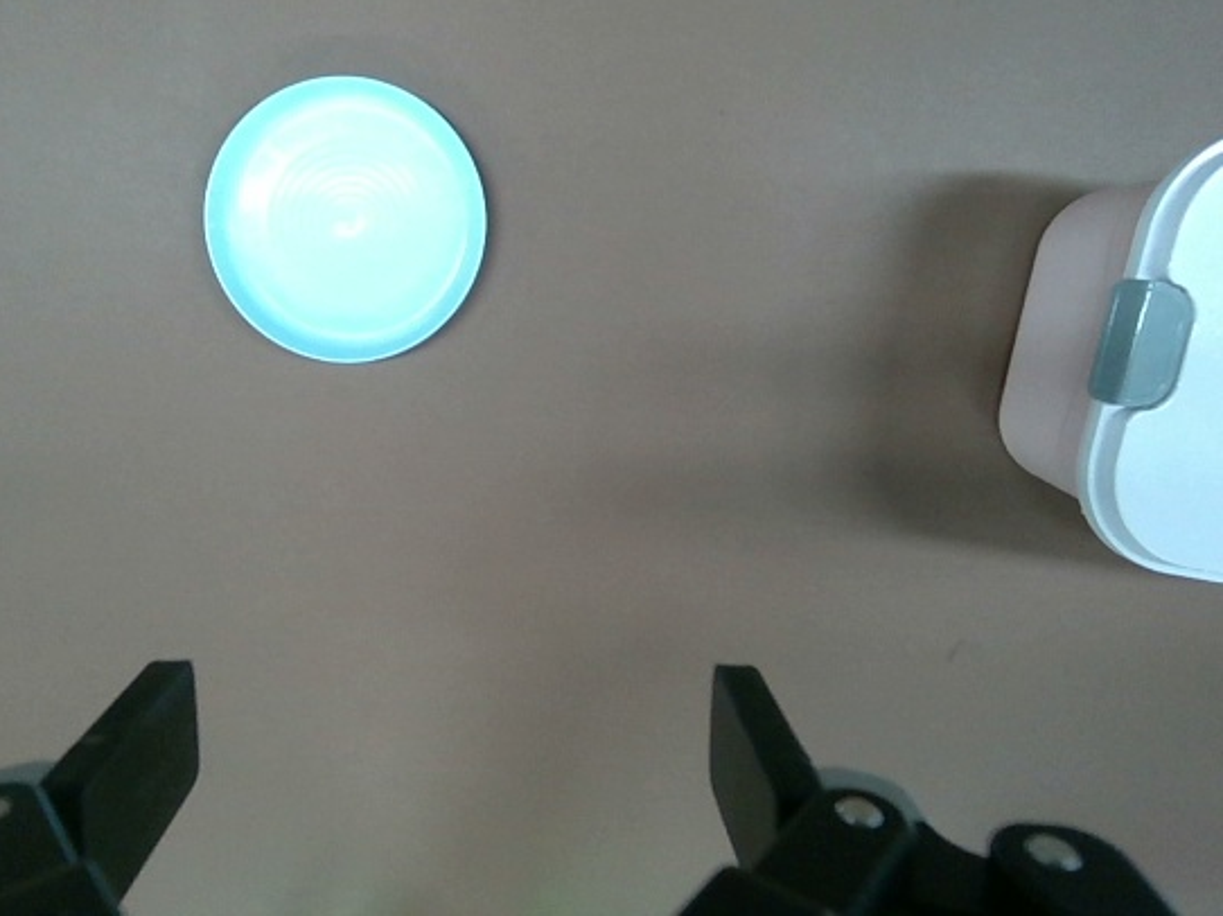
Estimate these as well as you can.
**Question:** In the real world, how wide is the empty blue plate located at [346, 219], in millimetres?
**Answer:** Around 188 mm

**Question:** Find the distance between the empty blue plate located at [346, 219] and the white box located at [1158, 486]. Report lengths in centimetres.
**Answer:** Around 49.5 cm

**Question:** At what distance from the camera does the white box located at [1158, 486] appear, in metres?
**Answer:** Around 0.455 m

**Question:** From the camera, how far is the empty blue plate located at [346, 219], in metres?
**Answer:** Around 0.583 m

